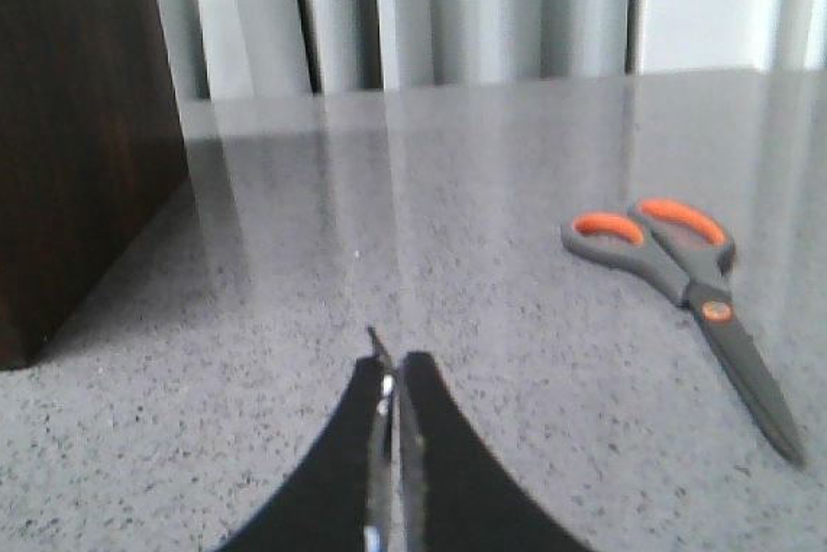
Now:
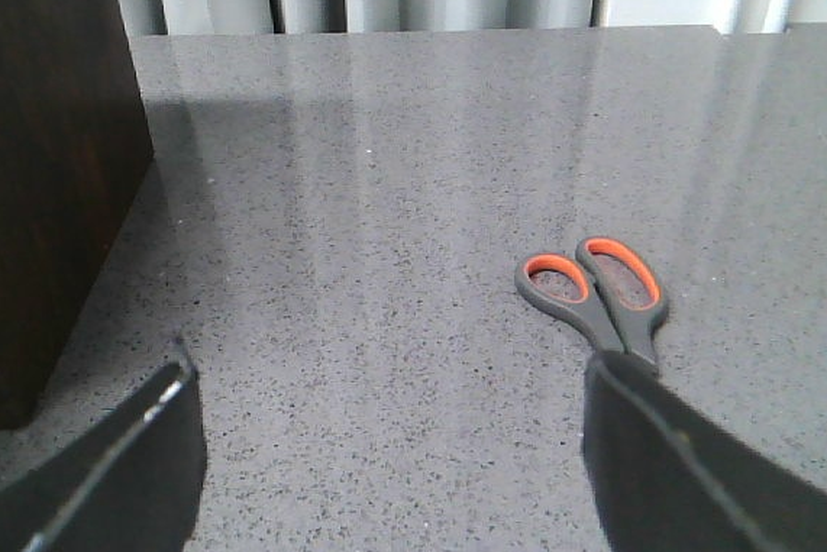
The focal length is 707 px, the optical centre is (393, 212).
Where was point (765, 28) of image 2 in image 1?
[806, 64]
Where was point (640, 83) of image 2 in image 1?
[682, 104]
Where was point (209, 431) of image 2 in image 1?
[225, 364]
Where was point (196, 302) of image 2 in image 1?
[220, 269]
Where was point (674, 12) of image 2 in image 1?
[709, 55]
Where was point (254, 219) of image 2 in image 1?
[284, 211]
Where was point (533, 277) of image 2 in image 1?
[581, 233]
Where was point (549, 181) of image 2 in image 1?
[593, 173]
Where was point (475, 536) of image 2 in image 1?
[529, 443]
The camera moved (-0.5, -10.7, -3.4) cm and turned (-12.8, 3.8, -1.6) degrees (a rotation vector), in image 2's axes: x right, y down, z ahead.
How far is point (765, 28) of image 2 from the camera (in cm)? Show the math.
In image 1: (806, 64)
Lens distortion: small
With the camera's turn undone = (806, 64) rotated by (12.8, -3.8, 1.6) degrees = (779, -91)
Shift in y = -91 − 28 = -119 px
Pixels from centre = -91 − 212 = -303 px
Depth = (focal length × move down − pixels from centre × move ahead) / shift = (707 × (-10.7) − (-303) × (-3.4)) / (-119) = (-7564.9 − 1030.2) / (-119) = -8595.1 / (-119) = 72.2 cm
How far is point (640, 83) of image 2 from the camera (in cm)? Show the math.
In image 1: (682, 104)
Lens distortion: small
With the camera's turn undone = (682, 104) rotated by (12.8, -3.8, 1.6) degrees = (649, -53)
Shift in y = -53 − 83 = -136 px
Pixels from centre = -53 − 212 = -265 px
Depth = (focal length × move down − pixels from centre × move ahead) / shift = (707 × (-10.7) − (-265) × (-3.4)) / (-136) = (-7564.9 − 901) / (-136) = -8465.9 / (-136) = 62.2 cm
